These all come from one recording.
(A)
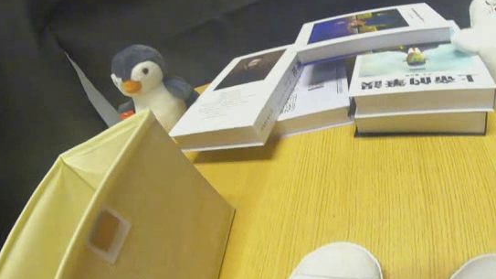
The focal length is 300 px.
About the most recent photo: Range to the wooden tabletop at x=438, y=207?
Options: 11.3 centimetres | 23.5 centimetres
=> 23.5 centimetres
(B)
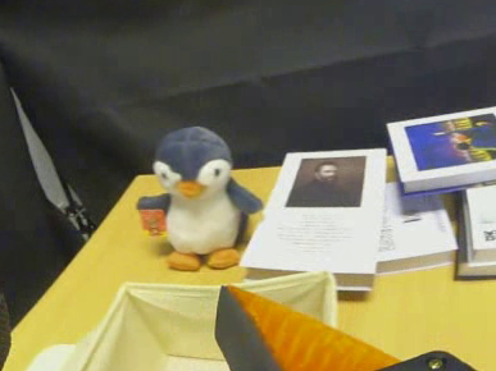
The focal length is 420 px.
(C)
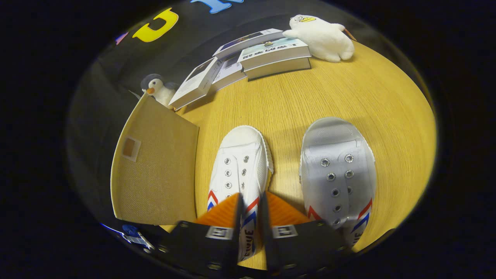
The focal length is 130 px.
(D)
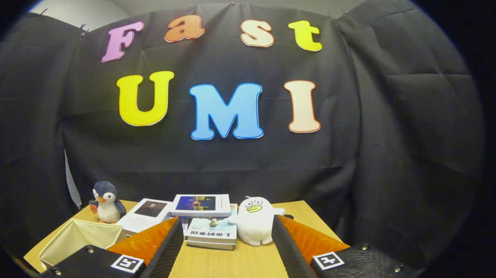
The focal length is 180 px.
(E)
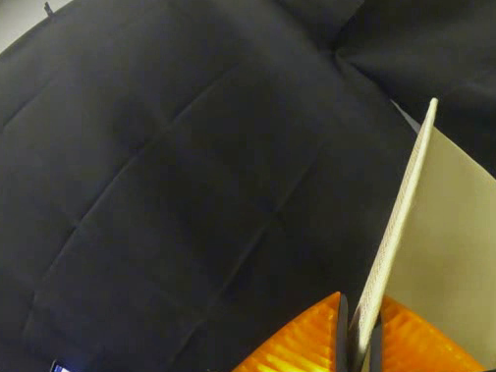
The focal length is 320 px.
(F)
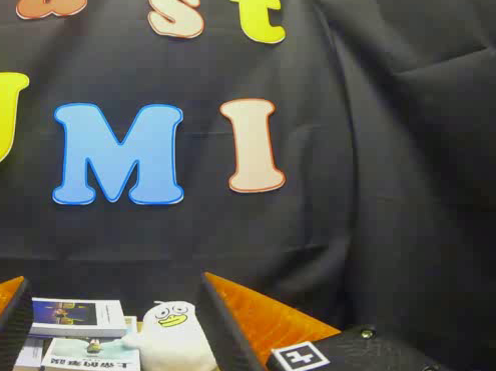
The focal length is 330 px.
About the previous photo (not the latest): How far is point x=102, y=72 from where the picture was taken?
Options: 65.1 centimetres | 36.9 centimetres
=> 65.1 centimetres
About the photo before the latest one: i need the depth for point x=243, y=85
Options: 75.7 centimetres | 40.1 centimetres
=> 75.7 centimetres
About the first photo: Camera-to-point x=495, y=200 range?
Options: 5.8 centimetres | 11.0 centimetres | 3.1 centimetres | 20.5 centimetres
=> 20.5 centimetres
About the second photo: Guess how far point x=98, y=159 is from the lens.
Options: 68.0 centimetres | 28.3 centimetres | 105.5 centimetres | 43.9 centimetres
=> 105.5 centimetres
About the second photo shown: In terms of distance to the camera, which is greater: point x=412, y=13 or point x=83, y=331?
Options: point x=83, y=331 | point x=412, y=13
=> point x=412, y=13
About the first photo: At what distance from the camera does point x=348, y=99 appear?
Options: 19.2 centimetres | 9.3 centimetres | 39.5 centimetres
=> 39.5 centimetres
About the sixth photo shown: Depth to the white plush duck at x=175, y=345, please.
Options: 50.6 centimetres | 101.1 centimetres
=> 50.6 centimetres
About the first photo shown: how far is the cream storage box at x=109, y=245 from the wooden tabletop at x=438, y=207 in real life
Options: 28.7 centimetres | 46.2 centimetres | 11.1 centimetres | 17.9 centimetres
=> 28.7 centimetres
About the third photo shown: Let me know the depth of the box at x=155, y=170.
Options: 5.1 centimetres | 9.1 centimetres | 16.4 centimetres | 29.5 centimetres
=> 16.4 centimetres
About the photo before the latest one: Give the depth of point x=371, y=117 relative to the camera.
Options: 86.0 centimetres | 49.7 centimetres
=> 86.0 centimetres
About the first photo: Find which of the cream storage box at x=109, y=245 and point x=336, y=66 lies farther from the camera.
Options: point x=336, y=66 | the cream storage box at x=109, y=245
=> point x=336, y=66
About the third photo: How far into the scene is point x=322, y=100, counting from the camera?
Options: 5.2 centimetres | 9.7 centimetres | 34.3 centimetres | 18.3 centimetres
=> 18.3 centimetres
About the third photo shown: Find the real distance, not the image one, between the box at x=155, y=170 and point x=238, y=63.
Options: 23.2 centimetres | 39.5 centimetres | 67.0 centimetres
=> 39.5 centimetres
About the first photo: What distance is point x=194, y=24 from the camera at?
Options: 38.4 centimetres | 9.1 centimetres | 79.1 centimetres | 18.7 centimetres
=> 79.1 centimetres
